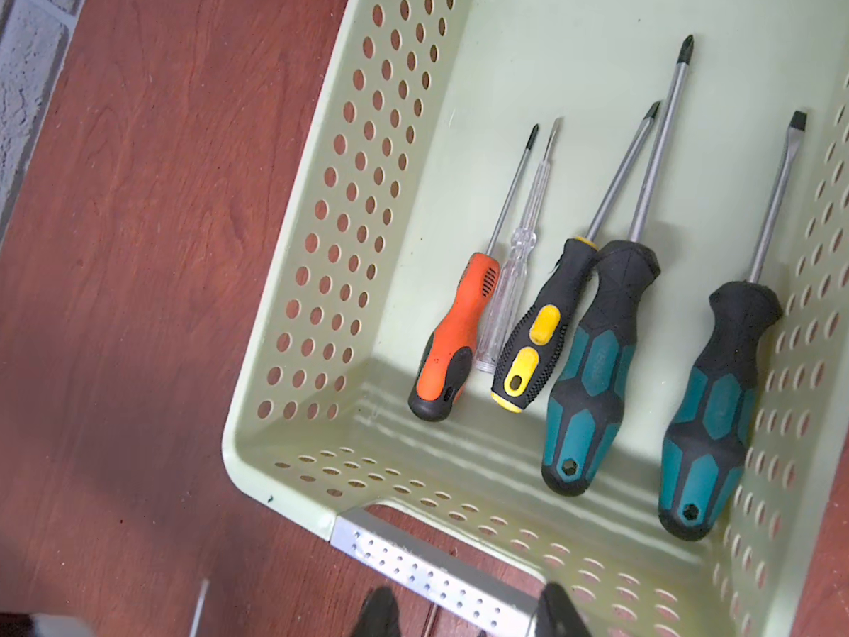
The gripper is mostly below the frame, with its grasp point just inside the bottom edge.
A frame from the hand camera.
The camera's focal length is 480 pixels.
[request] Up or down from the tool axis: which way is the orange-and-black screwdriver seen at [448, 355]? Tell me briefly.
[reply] Go down.
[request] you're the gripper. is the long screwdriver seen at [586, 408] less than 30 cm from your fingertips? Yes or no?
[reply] yes
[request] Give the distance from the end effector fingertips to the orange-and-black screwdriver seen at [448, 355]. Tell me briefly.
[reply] Close to 14.9 cm.
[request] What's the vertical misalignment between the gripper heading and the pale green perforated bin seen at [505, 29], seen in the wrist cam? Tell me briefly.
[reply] Nudge it 11.7 cm up.
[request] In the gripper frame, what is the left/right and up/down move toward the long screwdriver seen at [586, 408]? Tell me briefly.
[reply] Go 4.5 cm right and 2.5 cm down.
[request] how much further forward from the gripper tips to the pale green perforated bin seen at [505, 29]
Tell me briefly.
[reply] 25.6 cm more.
